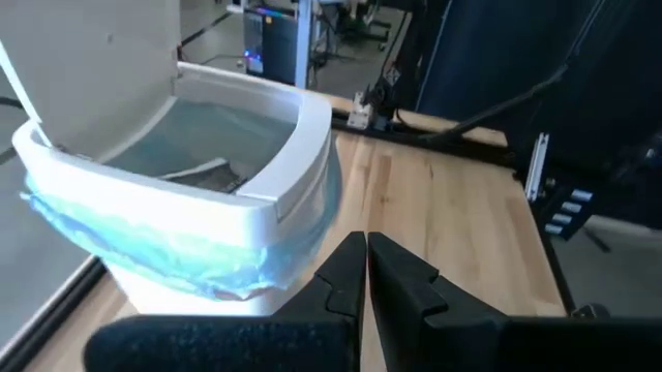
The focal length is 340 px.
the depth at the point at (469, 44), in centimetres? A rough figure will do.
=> Roughly 143 cm.
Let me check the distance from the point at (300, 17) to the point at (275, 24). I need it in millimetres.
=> Estimated: 272 mm.
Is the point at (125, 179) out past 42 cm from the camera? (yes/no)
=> no
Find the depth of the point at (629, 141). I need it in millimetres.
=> The camera is 1544 mm from the point at (629, 141).
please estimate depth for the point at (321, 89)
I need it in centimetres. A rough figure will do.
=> The point at (321, 89) sits about 278 cm away.
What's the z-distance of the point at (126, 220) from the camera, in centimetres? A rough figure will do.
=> Its depth is about 23 cm.
